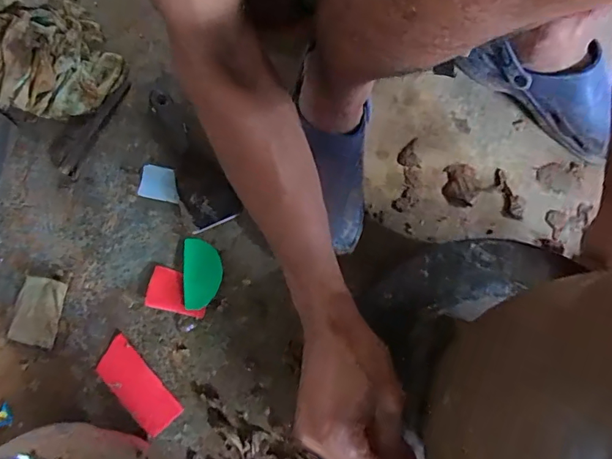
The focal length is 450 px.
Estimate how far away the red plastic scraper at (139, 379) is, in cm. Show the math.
Edges: (106, 349), (169, 426)
Real size ≈ 11.4 cm
Apparent size = √((169 − 106)² + (426 − 349)²) = 99 px
Depth = focal length × real size / apparent size = 450 × 11.4 / 99 = 51.8 cm
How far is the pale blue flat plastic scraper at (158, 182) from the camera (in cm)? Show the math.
Edges: (136, 192), (180, 201)
Real size ≈ 5.5 cm
Apparent size = √((180 − 136)² + (201 − 192)²) = 45 px
Depth = focal length × real size / apparent size = 450 × 5.5 / 45 = 55.0 cm
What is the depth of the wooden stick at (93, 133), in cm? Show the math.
Edges: (125, 79), (64, 176)
Real size ≈ 14.8 cm
Apparent size = √((125 − 64)² + (176 − 79)²) = 115 px
Depth = focal length × real size / apparent size = 450 × 14.8 / 115 = 57.9 cm
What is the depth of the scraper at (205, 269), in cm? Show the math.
Edges: (198, 237), (198, 310)
Real size ≈ 8.8 cm
Apparent size = 310 − 237 = 73 px
Depth = focal length × real size / apparent size = 450 × 8.8 / 73 = 54.2 cm
